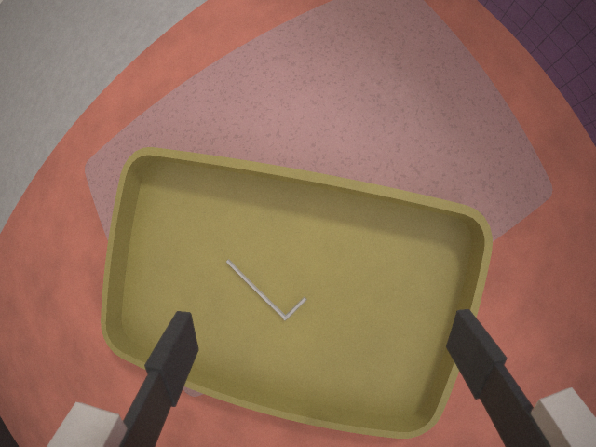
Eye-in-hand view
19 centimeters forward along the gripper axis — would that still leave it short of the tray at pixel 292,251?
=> no
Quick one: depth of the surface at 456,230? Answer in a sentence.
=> The camera depth at the surface at 456,230 is 22.8 centimeters.
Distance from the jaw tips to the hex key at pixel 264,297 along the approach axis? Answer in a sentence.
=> The remaining forward travel before the fingers are even with the hex key at pixel 264,297 is 12.5 centimeters.
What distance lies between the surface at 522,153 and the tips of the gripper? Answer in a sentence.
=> The surface at 522,153 lies roughly 25.2 centimeters from the fingertips.
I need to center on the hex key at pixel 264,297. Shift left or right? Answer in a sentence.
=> Measured against the claw, the hex key at pixel 264,297 lies left.
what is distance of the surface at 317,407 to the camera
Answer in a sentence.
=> The image puts the surface at 317,407 at a depth of 23.1 centimeters.
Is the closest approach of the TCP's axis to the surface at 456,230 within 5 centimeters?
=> no
